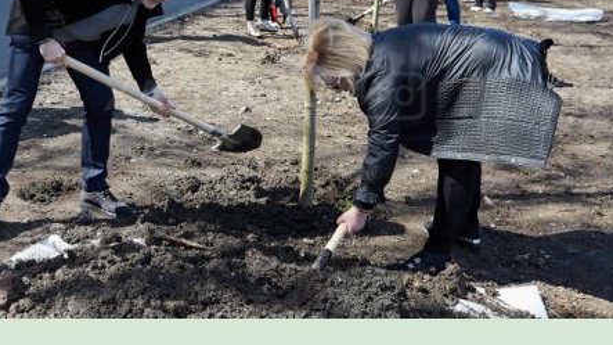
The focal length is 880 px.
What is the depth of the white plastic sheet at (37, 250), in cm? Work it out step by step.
Opposite edges: (8, 259), (74, 246)
Actual size ≈ 31.2 cm
Apparent size = √((74 - 8)² + (259 - 246)²) = 67 px
Depth = focal length · actual size / apparent size = 880 · 31.2 / 67 = 409.8 cm
